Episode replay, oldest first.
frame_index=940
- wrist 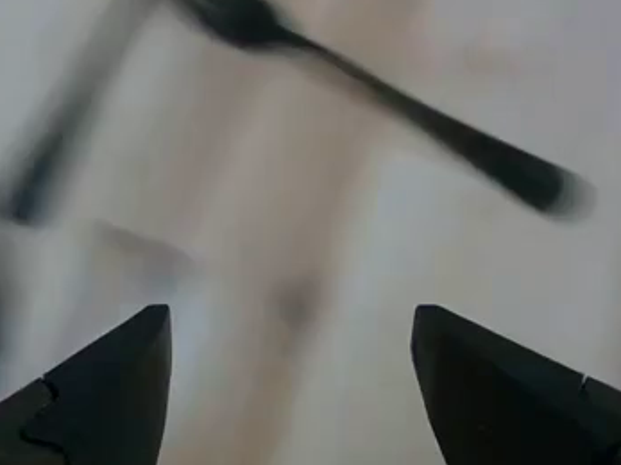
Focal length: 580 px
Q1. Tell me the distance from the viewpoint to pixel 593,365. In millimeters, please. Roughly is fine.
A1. 193 mm

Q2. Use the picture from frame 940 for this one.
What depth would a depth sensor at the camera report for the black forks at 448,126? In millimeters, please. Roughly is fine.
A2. 210 mm

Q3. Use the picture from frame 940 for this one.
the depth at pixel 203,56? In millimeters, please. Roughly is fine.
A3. 208 mm

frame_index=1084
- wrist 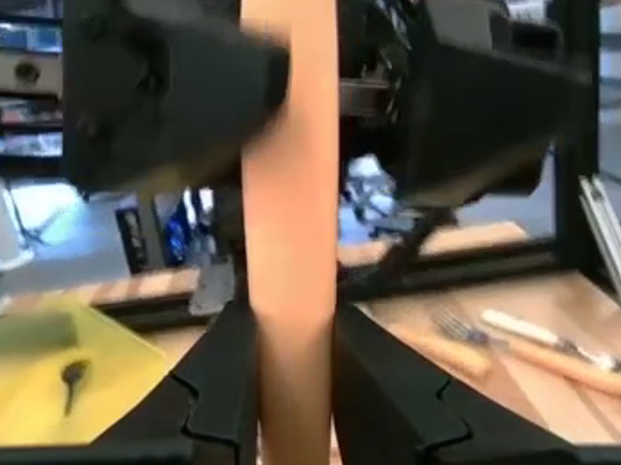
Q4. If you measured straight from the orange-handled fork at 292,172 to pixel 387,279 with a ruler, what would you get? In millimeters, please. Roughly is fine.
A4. 595 mm

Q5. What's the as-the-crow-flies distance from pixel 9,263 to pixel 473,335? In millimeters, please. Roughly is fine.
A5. 3451 mm

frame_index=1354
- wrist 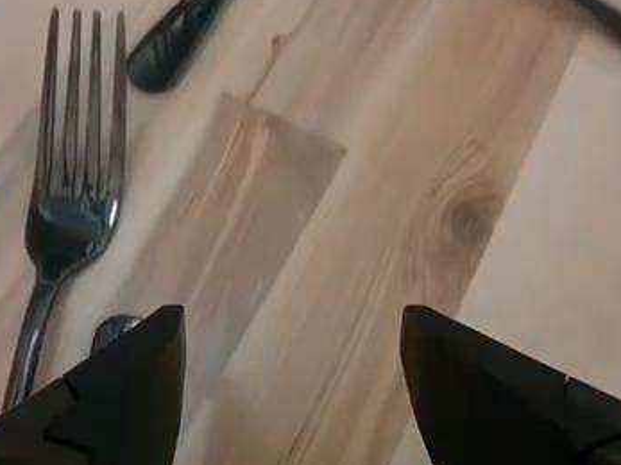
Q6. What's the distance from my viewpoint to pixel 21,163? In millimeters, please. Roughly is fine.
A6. 158 mm

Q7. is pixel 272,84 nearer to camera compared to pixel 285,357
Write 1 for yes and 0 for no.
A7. 0

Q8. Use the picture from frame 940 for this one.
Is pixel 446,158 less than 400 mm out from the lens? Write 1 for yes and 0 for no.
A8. 1

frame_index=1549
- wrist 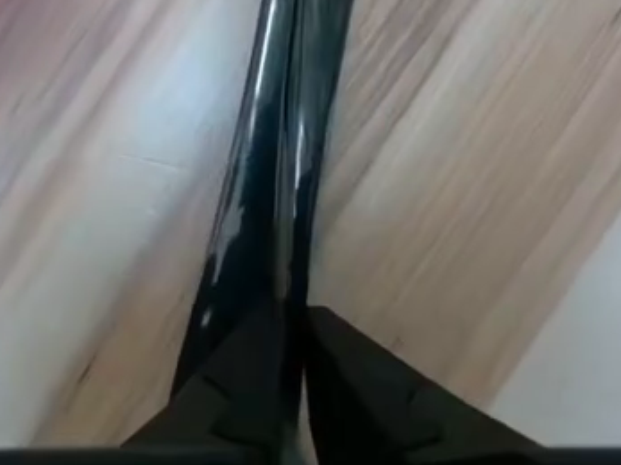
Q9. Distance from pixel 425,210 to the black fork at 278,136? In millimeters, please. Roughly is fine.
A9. 28 mm

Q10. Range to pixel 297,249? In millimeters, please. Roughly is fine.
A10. 101 mm

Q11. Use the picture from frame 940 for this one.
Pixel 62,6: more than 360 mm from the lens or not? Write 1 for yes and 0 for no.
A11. 0

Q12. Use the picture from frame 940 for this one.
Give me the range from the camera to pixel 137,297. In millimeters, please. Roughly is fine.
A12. 182 mm

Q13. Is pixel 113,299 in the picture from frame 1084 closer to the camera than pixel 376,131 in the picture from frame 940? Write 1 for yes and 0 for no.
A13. 0

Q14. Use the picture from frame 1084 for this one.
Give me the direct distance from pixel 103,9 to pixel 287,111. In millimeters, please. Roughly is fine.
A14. 63 mm

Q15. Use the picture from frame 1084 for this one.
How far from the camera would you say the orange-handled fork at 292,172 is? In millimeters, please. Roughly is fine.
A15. 95 mm

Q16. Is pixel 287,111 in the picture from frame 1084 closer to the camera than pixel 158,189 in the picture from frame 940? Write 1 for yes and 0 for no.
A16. 1

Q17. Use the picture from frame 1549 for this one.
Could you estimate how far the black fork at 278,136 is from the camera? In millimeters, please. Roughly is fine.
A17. 99 mm

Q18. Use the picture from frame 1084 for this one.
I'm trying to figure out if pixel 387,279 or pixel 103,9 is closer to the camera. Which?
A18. Pixel 103,9

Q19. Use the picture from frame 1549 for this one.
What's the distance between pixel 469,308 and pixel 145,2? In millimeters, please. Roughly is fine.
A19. 80 mm

